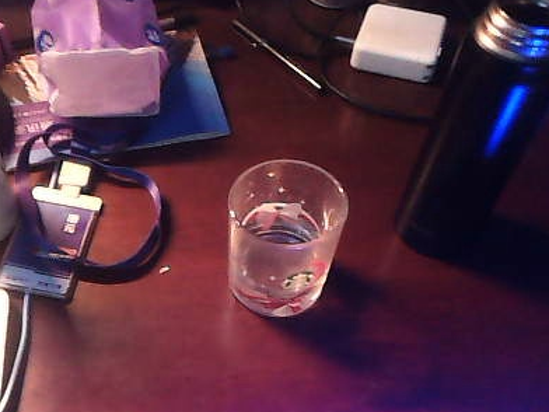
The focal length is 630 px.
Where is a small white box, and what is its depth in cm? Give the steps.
Location: (399, 38)
Edge pixels: (359, 34), (440, 50)
Size in pixels = √((440 - 359)² + (50 - 34)²) = 83 px
Real size ≈ 7.7 cm
Distance from the camera = focal length × real size / size in pixels = 630 × 7.7 / 83 = 58.4 cm
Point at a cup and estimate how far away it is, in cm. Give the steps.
Location: (287, 206)
Edge pixels: (288, 160), (288, 316)
Size in pixels = 316 - 160 = 156 px
Real size ≈ 11.3 cm
Distance from the camera = focal length × real size / size in pixels = 630 × 11.3 / 156 = 45.6 cm
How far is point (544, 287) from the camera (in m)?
0.488
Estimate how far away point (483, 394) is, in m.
0.441
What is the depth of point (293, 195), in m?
0.452
